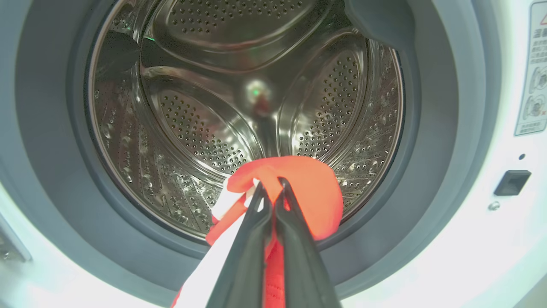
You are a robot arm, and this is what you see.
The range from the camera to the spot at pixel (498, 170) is 5.9 in.
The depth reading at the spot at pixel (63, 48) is 6.4 in.
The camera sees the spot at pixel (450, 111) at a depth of 5.0 in.
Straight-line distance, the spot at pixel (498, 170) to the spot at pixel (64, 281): 15.4 in.
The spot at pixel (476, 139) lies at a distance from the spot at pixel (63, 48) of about 12.8 in.
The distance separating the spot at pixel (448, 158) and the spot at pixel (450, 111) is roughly 1.3 in.
